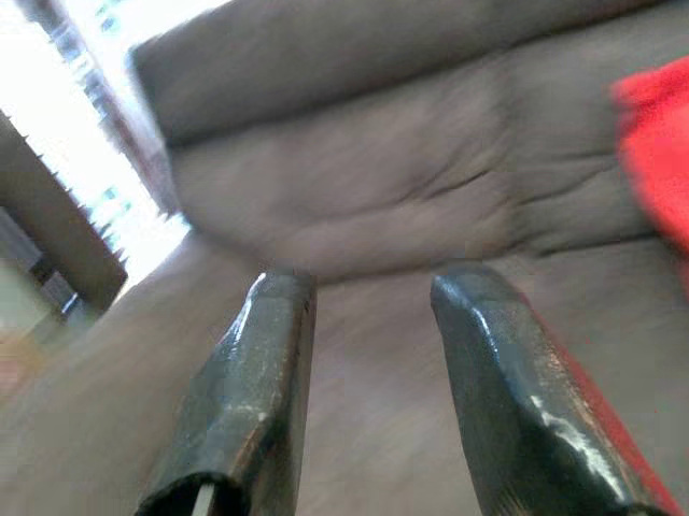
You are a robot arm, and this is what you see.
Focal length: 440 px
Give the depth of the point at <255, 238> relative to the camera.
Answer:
approx. 82.8cm
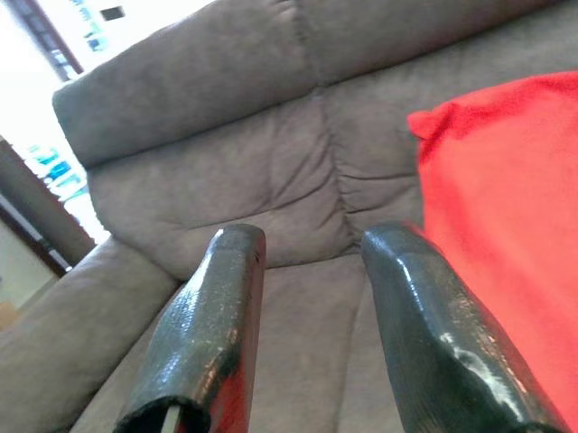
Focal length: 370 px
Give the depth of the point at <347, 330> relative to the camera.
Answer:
approx. 55.8cm
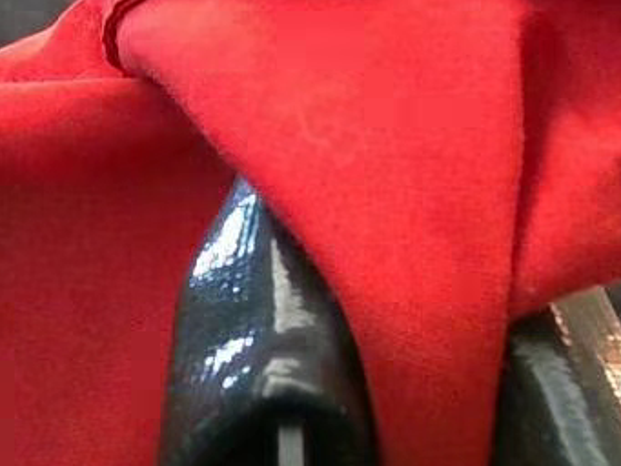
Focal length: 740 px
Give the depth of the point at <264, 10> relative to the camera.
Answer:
approx. 6.5cm
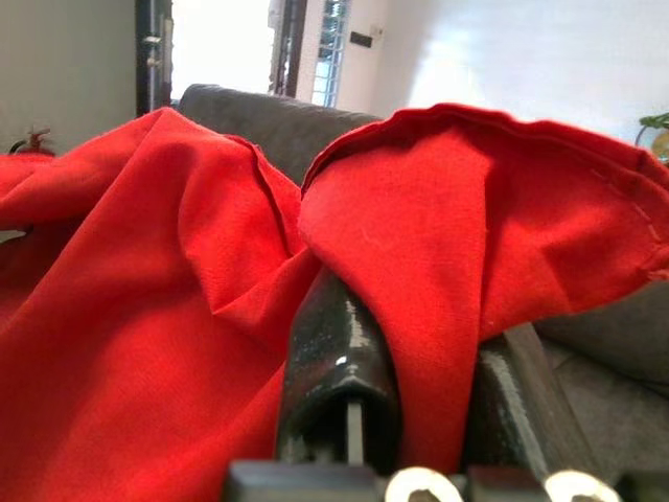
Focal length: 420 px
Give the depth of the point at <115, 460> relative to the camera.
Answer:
approx. 8.7cm
